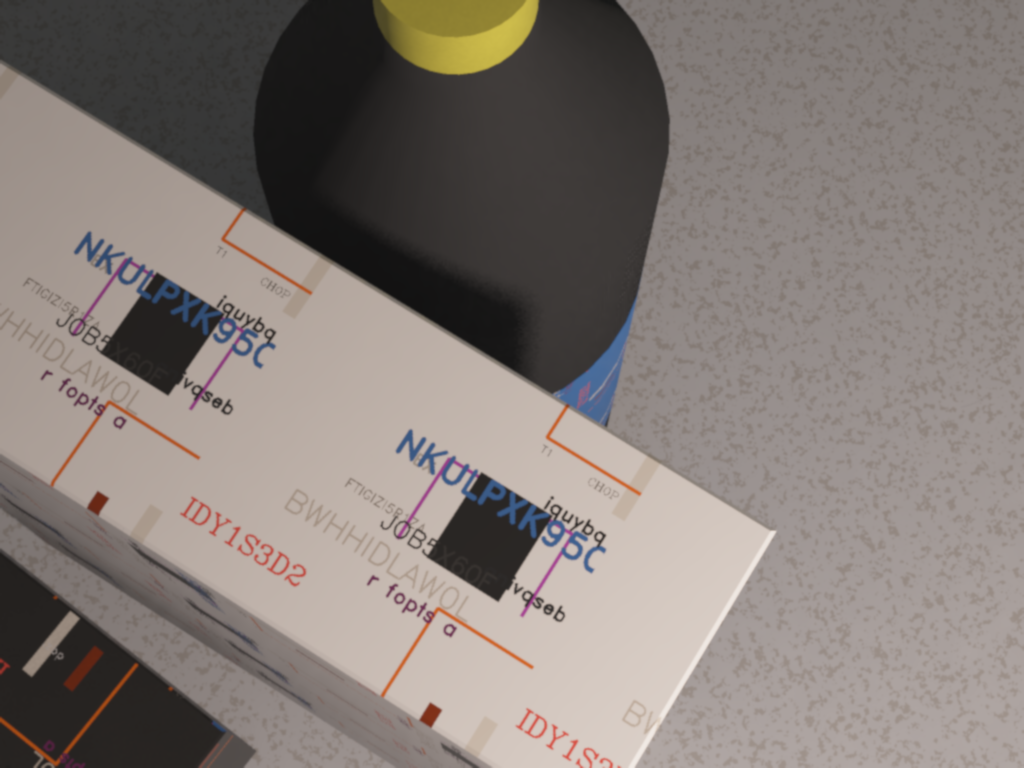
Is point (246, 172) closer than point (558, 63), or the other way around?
point (558, 63)

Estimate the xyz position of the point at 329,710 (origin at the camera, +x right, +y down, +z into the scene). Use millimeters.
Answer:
(-47, 85, 526)

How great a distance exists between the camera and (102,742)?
553mm

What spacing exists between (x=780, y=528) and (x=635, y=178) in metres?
0.251

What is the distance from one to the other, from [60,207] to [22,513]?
0.191 metres

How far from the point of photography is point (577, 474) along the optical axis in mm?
353

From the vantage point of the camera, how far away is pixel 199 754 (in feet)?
1.812

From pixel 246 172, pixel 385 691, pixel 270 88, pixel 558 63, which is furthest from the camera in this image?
pixel 246 172

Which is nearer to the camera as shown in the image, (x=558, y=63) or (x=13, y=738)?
(x=558, y=63)

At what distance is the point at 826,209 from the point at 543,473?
1.114ft

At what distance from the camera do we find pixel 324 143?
39.9cm

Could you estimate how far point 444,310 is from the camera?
41.4cm

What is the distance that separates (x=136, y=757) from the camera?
0.552m

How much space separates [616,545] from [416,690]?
0.139 ft

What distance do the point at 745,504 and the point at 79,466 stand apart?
0.329 m

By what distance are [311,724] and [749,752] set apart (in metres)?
0.135

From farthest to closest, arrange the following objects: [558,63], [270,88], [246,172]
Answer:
[246,172] → [270,88] → [558,63]

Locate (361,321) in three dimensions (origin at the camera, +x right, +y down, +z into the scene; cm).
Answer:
(-2.7, -1.1, 36.0)

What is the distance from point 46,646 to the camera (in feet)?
1.835

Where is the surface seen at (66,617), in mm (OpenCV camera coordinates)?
(-123, 65, 561)

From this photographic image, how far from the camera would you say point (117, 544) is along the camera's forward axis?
1.310 feet

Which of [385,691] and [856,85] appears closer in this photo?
[385,691]

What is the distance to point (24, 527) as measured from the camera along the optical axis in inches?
25.25
